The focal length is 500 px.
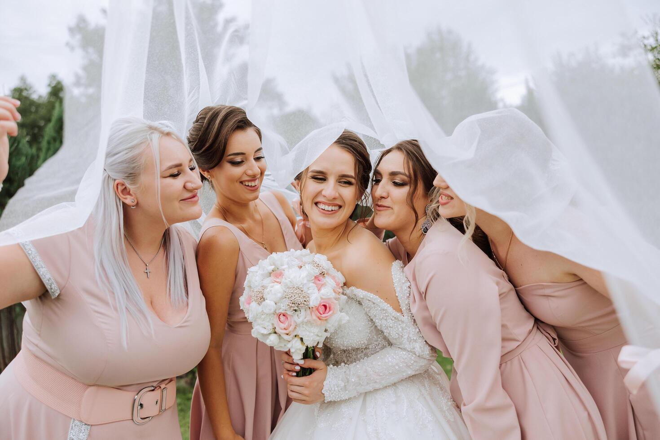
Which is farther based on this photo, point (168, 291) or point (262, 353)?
point (262, 353)

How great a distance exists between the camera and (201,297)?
275 centimetres

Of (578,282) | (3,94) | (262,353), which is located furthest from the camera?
(262,353)

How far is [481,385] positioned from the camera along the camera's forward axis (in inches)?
89.8

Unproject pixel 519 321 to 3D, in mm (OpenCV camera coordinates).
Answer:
(936, 502, 2463)

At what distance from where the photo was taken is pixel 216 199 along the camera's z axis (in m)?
3.49

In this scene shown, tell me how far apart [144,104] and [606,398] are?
9.17ft

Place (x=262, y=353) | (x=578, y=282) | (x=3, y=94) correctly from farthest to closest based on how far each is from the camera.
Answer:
(x=262, y=353)
(x=578, y=282)
(x=3, y=94)

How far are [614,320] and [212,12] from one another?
258 cm

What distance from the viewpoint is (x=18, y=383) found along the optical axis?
2.38m

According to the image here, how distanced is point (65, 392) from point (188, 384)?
579 cm

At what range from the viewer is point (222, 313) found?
294 centimetres

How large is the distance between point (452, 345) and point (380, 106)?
3.86 feet

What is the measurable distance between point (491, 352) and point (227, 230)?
1649 mm

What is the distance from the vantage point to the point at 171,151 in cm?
253

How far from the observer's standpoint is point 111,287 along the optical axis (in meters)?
2.37

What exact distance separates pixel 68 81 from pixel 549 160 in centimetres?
186

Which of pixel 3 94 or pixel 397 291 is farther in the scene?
pixel 397 291

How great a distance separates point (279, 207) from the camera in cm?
369

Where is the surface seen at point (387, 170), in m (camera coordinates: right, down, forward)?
(0.33, -0.29, 2.90)

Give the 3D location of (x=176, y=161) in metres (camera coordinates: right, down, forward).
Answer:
(-0.78, -0.30, 2.54)

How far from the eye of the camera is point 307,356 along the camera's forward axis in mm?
2791

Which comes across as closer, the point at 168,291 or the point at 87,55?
the point at 87,55
